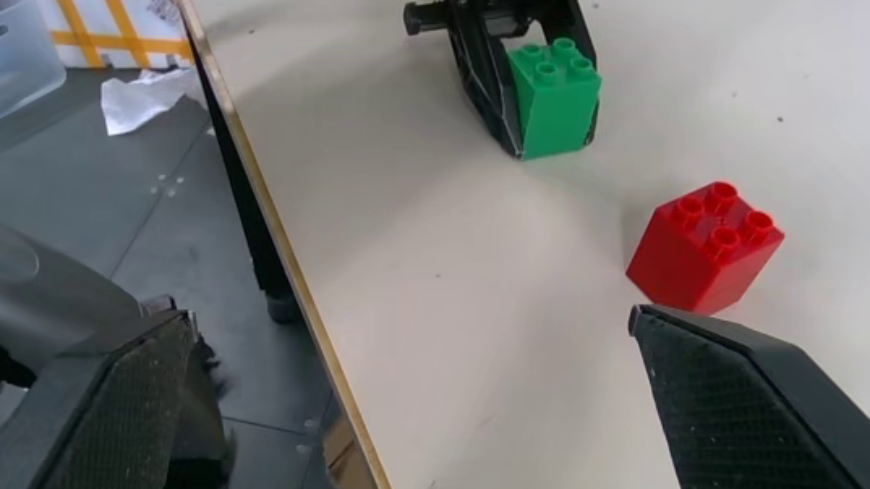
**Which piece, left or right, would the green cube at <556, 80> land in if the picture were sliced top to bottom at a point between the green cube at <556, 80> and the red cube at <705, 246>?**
Left.

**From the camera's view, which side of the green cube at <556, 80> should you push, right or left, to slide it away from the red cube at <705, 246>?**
Right.

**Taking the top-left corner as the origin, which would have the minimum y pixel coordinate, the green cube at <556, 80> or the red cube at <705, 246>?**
The green cube.

